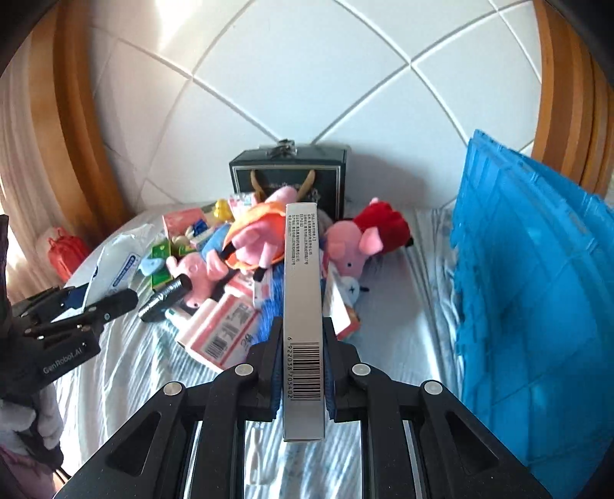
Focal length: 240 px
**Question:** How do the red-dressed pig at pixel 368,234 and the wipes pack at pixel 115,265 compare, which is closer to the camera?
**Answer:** the wipes pack

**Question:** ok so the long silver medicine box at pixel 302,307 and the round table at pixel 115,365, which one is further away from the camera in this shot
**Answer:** the round table

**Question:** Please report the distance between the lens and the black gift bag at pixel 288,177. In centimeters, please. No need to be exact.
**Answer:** approximately 52 cm

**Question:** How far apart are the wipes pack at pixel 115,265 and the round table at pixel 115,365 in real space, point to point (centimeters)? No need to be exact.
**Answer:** approximately 36 cm

